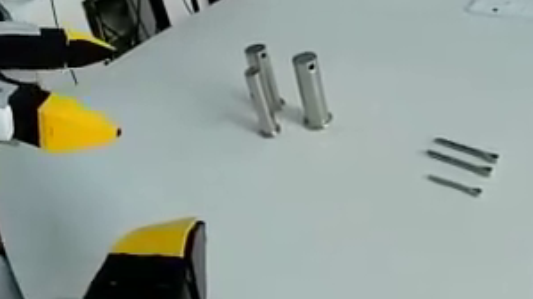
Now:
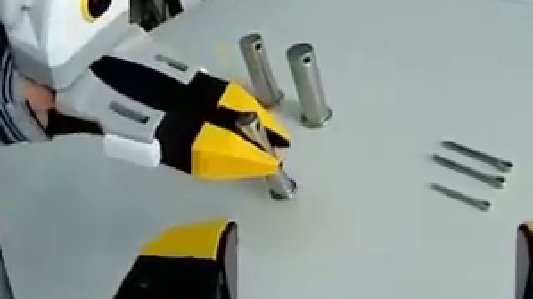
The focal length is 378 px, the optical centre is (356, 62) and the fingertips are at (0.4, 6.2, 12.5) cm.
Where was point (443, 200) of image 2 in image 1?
[437, 189]
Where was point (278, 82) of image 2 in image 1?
[281, 89]
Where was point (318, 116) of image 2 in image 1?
[319, 119]
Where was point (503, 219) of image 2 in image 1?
[492, 208]
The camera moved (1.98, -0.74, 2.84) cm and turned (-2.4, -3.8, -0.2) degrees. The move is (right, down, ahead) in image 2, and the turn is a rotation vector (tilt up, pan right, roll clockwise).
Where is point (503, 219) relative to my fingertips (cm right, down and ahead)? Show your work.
In image 1: (492, 208)
Lens distortion: too large to triangulate
Estimated depth ≈ 19.3 cm
Right of the camera ≈ 8.5 cm
Down from the camera ≈ 9.1 cm
From the fingertips = (right, down, depth) - fingertips = (8.5, 9.1, 19.3) - (0.4, 6.2, 12.5) = (8.1, 2.9, 6.8) cm
Is that point where the fingertips would close? no
